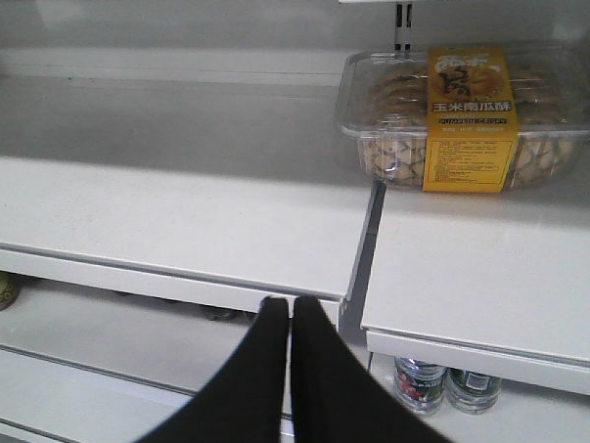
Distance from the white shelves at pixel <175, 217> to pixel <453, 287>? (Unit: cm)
29.4 cm

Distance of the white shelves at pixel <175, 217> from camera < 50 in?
yes

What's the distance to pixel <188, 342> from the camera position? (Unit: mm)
780 mm

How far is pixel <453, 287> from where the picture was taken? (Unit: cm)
41.2 cm

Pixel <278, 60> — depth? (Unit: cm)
66.9 cm

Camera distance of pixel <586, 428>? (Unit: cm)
60.3 cm

